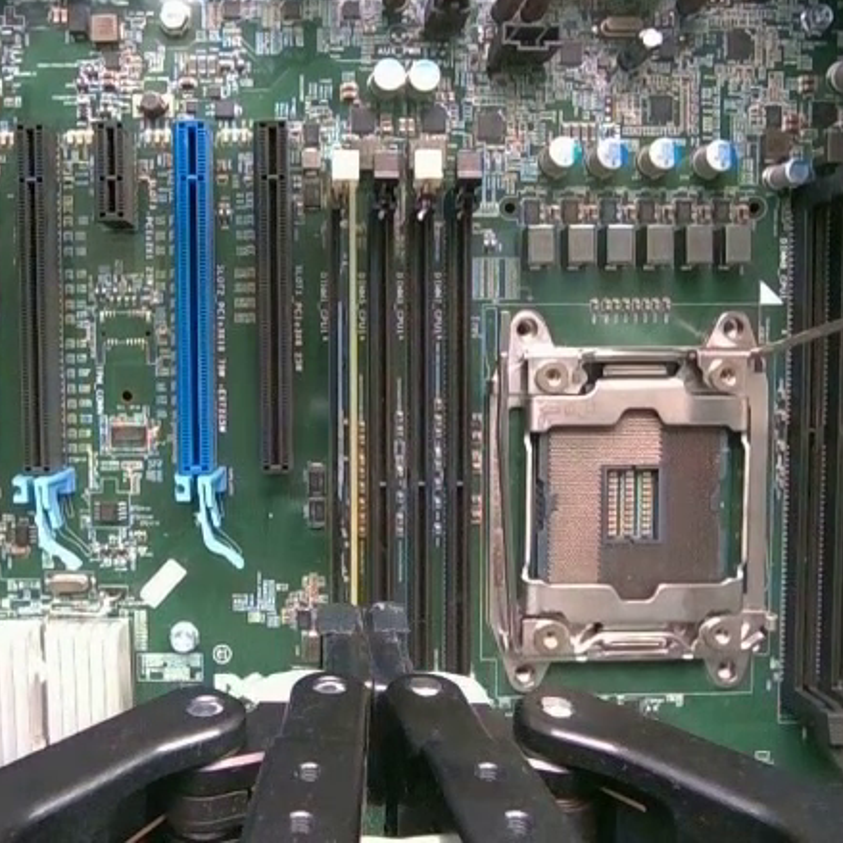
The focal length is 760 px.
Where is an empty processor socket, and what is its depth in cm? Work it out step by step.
Position in the image: (632, 500)
Endpoints: (625, 348), (631, 659)
Size in the image = sqrt((631 - 625)**2 + (659 - 348)**2) = 311 px
Physical size ~ 8.3 cm
Depth = focal length * physical size / size in the image = 760 * 8.3 / 311 = 20.3 cm
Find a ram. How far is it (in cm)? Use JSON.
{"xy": [356, 421], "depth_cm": 20.0}
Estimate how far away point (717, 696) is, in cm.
20.8
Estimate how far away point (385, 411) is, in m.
0.201
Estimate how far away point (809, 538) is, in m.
0.204
